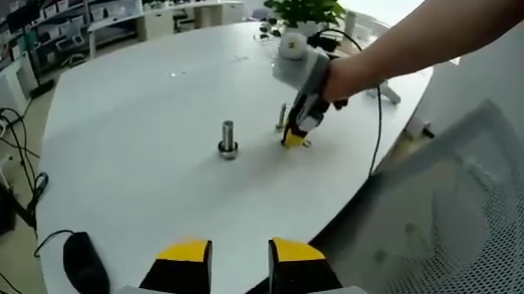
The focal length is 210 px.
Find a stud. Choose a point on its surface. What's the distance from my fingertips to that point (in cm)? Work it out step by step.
Where the fingertips would meet: at (232, 228), depth ≈ 12.4 cm
Stud: at (228, 140), depth ≈ 35.1 cm
Forward = object depth − fingertip depth = 35.1 − 12.4 = 22.7 cm
Right of the fingertips ≈ -1.1 cm
Down from the fingertips ≈ -6.0 cm
Total distance = √(forward² + right² + down²) = √(22.7² + (-1.1)² + (-6.0)²) = 23.5 cm
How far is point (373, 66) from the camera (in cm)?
22.7
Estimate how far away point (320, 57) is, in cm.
25.7
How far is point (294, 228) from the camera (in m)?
0.278
